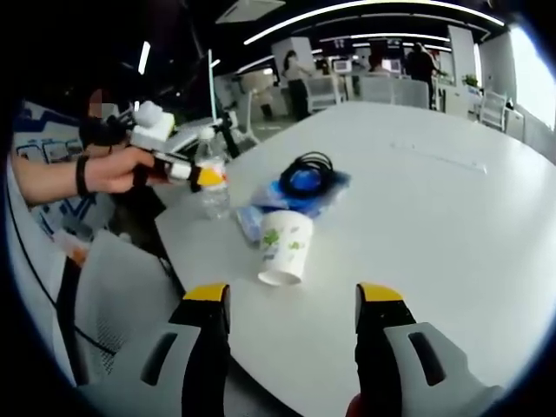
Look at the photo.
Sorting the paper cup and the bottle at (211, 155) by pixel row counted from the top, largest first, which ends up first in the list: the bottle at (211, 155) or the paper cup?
the paper cup
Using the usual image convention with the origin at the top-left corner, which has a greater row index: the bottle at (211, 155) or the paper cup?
the paper cup
